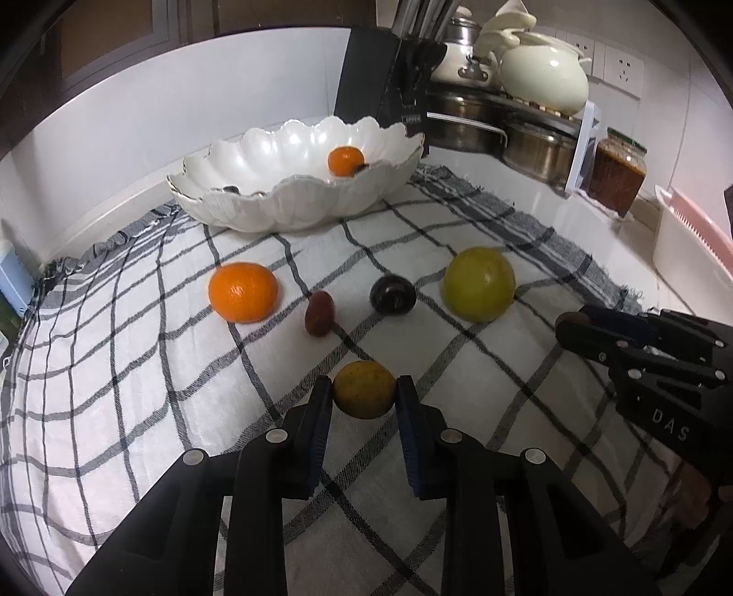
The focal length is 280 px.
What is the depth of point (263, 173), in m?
0.343
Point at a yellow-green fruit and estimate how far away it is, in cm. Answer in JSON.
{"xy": [365, 388], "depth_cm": 10.9}
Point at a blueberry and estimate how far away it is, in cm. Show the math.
Pixel: (393, 295)
Opposite edges: (369, 294), (415, 294)
Span in pixels = 415 - 369 = 46 px
Real span ≈ 2.9 cm
Distance = focal length * real span / span in pixels = 280 * 2.9 / 46 = 17.7 cm
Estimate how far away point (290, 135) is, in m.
0.355
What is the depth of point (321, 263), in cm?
21.9
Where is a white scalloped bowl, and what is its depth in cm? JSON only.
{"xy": [278, 172], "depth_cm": 34.9}
